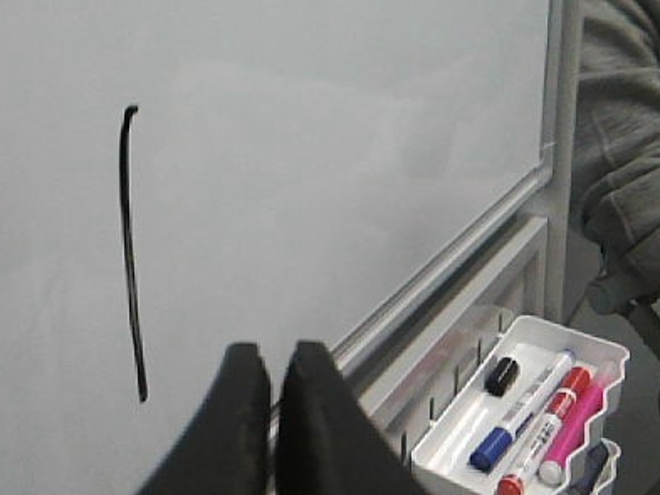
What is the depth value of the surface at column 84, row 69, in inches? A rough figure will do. 9 inches.
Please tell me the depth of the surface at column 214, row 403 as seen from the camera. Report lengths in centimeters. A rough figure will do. 9 centimeters.
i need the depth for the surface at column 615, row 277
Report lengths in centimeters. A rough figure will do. 76 centimeters.
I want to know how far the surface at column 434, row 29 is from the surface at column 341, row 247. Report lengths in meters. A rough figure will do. 0.13 meters.
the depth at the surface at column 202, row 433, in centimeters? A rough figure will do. 9 centimeters.
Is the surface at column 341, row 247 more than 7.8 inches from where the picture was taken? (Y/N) Y.
